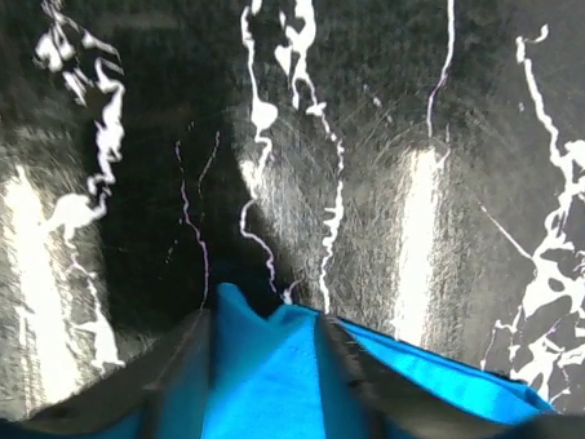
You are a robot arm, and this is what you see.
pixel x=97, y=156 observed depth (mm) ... 128
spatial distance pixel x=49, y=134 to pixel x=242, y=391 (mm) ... 94
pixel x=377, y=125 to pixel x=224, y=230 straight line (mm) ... 53
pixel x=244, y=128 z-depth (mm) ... 137
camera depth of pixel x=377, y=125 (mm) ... 149
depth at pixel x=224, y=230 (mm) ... 143
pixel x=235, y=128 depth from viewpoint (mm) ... 137
